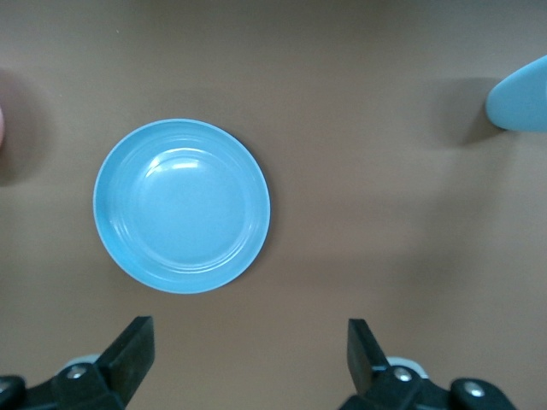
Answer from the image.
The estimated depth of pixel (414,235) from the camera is 0.401 m.
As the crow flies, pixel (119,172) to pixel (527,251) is 0.499 m.
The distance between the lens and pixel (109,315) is 0.414 m.
